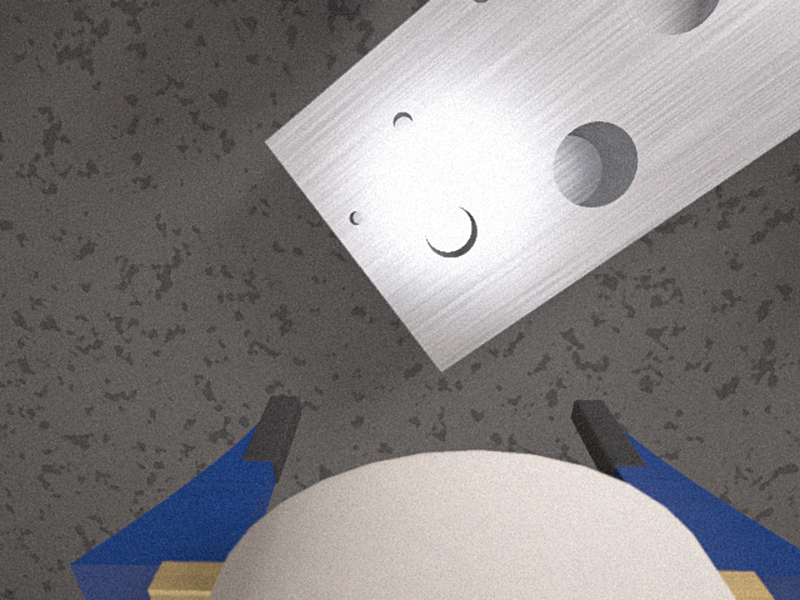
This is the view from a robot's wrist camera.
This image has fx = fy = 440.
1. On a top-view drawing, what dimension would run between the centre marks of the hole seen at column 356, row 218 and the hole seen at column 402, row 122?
3.4 cm
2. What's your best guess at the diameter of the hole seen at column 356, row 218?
0.5 cm
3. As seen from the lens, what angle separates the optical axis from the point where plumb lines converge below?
12 degrees
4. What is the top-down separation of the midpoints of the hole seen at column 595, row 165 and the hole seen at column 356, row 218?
7.8 cm
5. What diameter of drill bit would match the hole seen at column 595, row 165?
2.6 cm
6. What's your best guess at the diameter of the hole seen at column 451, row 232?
1.8 cm
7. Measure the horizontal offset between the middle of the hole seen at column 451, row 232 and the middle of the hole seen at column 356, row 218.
3.2 cm
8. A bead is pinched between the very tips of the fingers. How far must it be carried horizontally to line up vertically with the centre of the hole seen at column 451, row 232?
5.0 cm
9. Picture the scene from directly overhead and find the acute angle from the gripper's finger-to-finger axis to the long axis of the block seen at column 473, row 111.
38 degrees
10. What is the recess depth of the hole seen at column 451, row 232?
2.2 cm
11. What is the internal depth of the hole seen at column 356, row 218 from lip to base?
0.8 cm
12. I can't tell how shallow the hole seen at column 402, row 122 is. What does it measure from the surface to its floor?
0.8 cm
